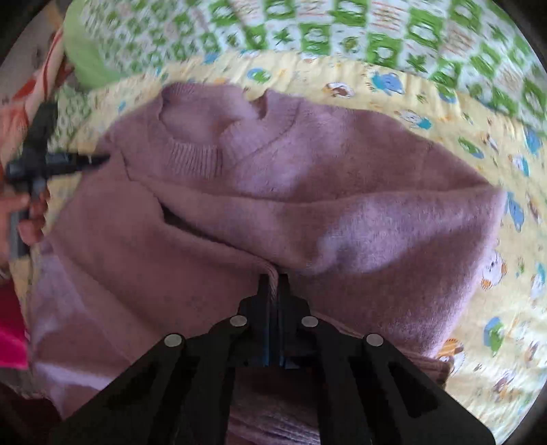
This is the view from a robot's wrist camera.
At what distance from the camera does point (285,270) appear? It's about 11.7 cm away.
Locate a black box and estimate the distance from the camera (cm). I can't tell, because I don't see any black box.
